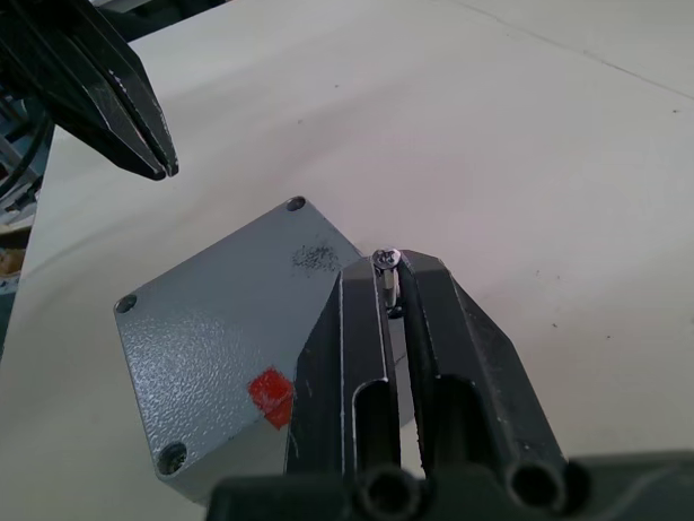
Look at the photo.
**Question:** how much deeper in the frame is the spot at pixel x=68, y=253 than the spot at pixel x=229, y=452
Give it in centimeters.
**Answer:** 16.8 cm

**Question:** Estimate depth: the spot at pixel x=5, y=385. Give it in centimeters.
**Answer:** 20.7 cm

**Question:** Depth of the spot at pixel x=280, y=432 from the viewer in centimeters?
**Answer:** 11.0 cm

**Question:** dist the spot at pixel x=46, y=223 to the spot at pixel x=68, y=253 in centimeters?
**Answer:** 5.5 cm

**Question:** How far back from the lens is the spot at pixel x=615, y=484 in centimeters?
**Answer:** 4.4 cm

**Question:** What distance is the spot at pixel x=46, y=223 from the camera at in centimeters?
**Answer:** 30.6 cm

**Question:** If I'm looking through this camera, how far away is the spot at pixel x=252, y=202 in centimeters?
**Answer:** 25.4 cm

